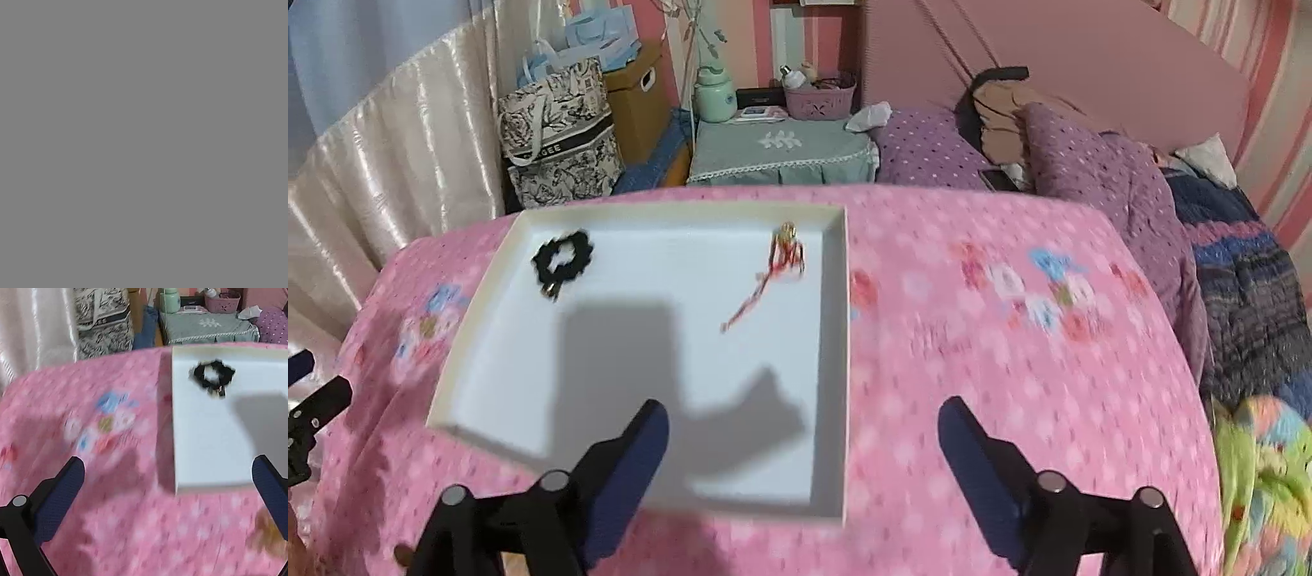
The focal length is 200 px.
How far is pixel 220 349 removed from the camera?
1.024 ft

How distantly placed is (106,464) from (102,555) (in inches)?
4.67

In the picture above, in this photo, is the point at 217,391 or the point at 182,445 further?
the point at 217,391

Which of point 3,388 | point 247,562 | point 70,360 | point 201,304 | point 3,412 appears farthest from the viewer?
point 201,304

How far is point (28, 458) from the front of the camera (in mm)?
278

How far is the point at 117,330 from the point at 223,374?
1.721 ft

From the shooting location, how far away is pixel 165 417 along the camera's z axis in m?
0.293

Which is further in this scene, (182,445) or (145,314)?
(145,314)

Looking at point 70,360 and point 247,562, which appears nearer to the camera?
point 247,562

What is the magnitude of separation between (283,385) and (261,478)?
29.1 centimetres

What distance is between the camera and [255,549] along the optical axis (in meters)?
0.194

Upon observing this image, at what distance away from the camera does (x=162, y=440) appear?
278 mm

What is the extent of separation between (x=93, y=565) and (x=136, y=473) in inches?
5.33

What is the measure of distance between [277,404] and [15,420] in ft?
1.482

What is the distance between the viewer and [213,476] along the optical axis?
0.810 ft

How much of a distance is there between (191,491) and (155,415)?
0.119 meters

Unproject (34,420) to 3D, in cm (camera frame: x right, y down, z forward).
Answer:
(-18.6, -1.3, 31.3)

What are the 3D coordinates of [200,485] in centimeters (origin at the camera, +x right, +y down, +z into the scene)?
(6.8, 6.8, 24.4)

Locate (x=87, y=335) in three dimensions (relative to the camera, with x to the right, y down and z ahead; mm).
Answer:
(-223, -355, 693)

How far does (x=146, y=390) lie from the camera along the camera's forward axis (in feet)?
1.046

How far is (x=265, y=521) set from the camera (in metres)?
0.207

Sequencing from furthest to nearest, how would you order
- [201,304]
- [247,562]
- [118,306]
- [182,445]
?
1. [201,304]
2. [118,306]
3. [182,445]
4. [247,562]

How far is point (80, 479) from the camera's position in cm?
10.8
